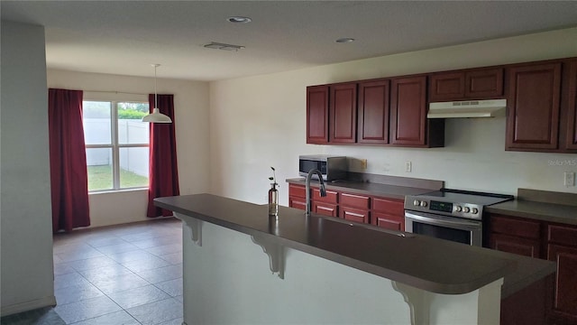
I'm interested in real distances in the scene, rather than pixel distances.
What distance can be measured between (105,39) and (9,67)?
0.90 m

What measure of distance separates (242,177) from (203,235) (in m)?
4.32

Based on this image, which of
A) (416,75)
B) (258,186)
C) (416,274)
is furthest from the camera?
(258,186)

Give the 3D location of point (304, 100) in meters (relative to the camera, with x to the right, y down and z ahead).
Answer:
(0.22, -0.87, 6.04)

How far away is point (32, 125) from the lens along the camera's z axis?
3.65 metres

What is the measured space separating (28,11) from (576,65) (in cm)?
418

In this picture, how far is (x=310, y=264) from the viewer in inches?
89.3

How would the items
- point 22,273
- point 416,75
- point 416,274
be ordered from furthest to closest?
point 416,75 > point 22,273 > point 416,274

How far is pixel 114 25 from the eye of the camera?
11.7 ft

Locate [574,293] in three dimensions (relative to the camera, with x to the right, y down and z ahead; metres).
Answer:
(2.18, 1.00, 3.27)

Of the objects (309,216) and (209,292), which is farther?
(209,292)

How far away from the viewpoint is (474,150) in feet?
14.1

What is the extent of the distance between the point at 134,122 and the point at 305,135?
10.4 feet

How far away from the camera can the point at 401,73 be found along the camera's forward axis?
4.83 m

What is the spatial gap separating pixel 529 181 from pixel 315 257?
8.83 feet

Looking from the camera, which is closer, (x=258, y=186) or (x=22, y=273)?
(x=22, y=273)

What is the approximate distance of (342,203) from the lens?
4.90 metres

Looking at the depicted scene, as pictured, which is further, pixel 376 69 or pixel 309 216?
pixel 376 69

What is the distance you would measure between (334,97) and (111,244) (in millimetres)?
3673

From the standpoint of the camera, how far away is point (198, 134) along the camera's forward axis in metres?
8.05

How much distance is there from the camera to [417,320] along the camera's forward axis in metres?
1.73

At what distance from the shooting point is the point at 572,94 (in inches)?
133

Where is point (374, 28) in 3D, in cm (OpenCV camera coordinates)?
(72, -112, 360)
